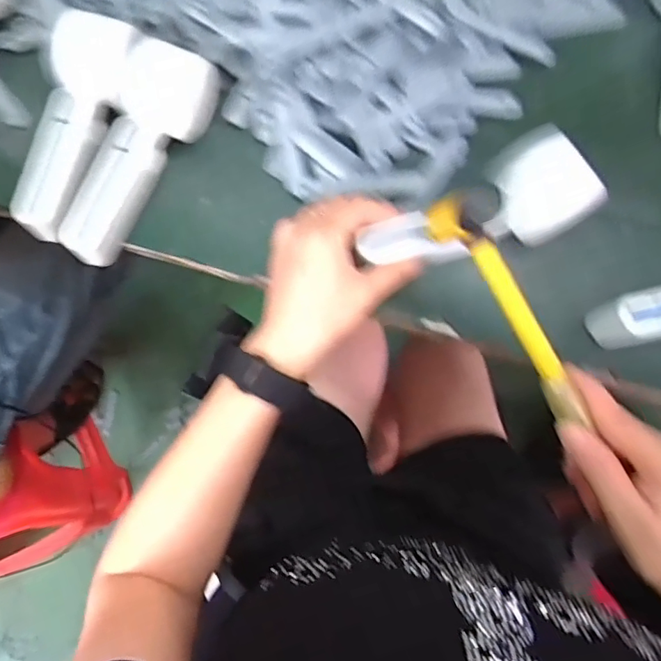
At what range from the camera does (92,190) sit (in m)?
0.349

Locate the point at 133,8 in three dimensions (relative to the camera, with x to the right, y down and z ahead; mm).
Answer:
(-156, -249, 403)

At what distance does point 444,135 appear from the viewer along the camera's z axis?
0.438 meters

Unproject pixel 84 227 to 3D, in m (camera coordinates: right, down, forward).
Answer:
(-0.173, -0.071, 0.345)

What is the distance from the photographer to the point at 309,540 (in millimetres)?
479

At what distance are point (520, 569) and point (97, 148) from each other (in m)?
0.483

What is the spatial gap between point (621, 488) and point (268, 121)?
343 mm

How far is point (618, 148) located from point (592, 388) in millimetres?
232

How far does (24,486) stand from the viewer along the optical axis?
670 millimetres

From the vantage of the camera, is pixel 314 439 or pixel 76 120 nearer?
pixel 76 120

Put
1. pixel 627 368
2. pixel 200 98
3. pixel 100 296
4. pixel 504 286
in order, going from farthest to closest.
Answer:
pixel 100 296 → pixel 627 368 → pixel 200 98 → pixel 504 286

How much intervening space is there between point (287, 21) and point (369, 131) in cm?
10.2

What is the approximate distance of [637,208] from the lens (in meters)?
0.454

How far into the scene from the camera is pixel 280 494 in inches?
18.85

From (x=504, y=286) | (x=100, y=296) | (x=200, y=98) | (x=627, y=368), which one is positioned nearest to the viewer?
(x=504, y=286)

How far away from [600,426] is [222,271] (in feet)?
0.880

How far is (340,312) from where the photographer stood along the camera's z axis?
35.1 centimetres

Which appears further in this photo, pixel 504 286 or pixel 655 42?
pixel 655 42

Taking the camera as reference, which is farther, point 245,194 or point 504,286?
point 245,194

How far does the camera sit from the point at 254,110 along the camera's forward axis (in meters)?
0.418

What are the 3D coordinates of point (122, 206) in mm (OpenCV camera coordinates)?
(-152, -88, 364)

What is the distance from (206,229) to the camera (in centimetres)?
40.4

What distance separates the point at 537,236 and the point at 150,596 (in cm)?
37.1
